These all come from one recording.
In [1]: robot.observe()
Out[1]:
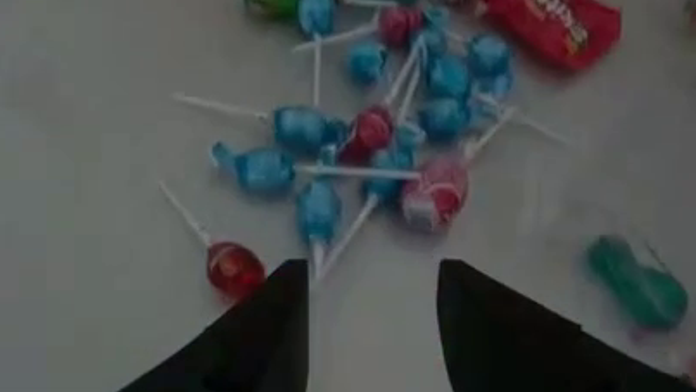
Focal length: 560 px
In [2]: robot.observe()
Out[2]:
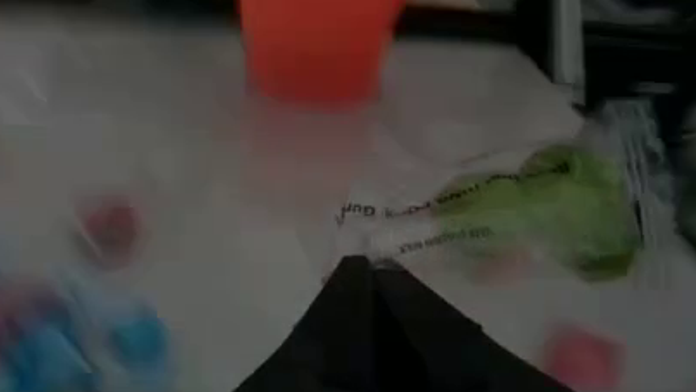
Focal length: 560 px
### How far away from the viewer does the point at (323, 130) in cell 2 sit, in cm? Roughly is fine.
42 cm

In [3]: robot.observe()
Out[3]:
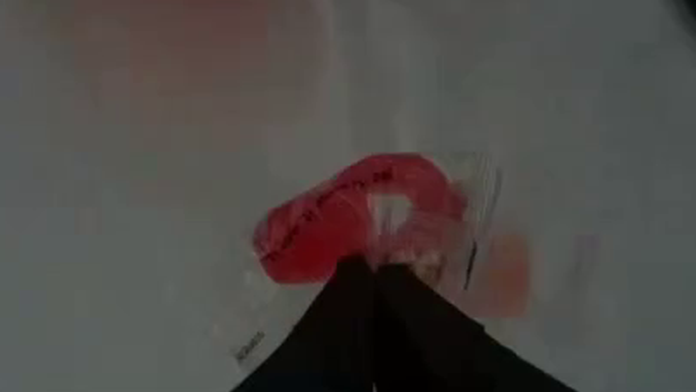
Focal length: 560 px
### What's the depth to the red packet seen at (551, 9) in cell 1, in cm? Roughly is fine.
32 cm

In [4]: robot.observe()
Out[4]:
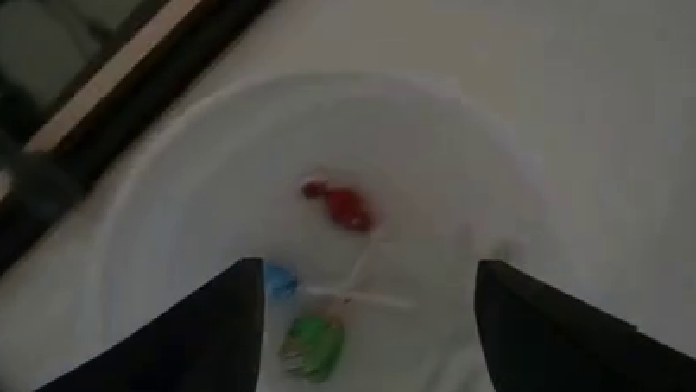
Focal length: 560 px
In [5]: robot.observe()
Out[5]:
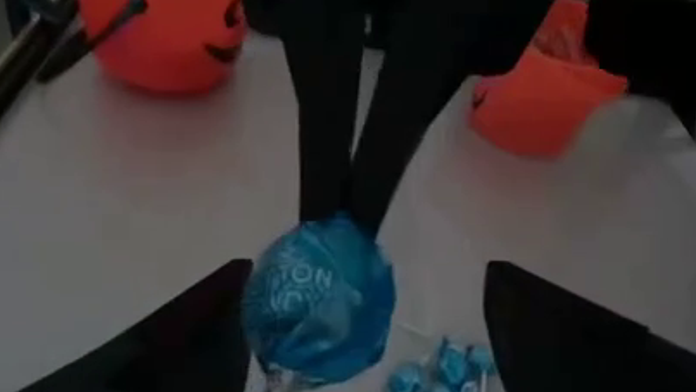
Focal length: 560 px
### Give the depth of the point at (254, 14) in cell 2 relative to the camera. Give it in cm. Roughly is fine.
40 cm

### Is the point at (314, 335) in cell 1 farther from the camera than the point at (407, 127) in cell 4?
No

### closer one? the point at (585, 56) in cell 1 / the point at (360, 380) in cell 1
The point at (360, 380) in cell 1

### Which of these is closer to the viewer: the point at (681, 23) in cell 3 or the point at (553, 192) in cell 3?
The point at (553, 192) in cell 3

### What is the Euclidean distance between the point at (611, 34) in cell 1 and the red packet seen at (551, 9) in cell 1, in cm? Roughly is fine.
4 cm

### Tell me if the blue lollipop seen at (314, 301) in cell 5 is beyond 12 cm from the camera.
No

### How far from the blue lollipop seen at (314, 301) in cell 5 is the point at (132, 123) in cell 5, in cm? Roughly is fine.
46 cm

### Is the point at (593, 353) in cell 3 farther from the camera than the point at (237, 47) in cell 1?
No

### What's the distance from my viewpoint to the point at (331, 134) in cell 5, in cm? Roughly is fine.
10 cm

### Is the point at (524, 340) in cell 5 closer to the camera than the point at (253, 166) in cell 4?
Yes

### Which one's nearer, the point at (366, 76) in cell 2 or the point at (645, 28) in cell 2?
The point at (366, 76) in cell 2

